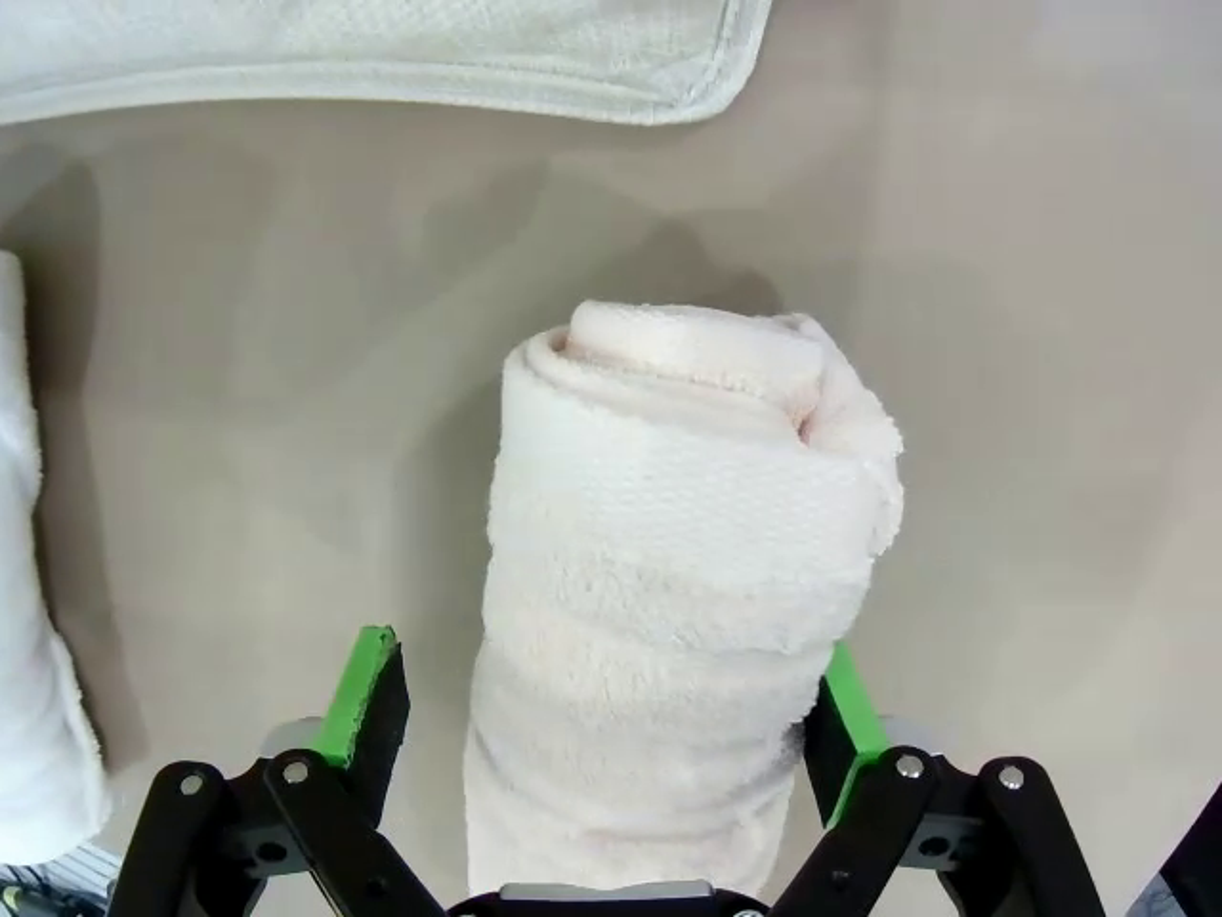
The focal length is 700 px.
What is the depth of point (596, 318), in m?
0.11
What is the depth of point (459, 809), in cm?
20.2
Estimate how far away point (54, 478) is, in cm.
17.4
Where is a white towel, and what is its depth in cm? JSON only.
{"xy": [697, 497], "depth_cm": 9.8}
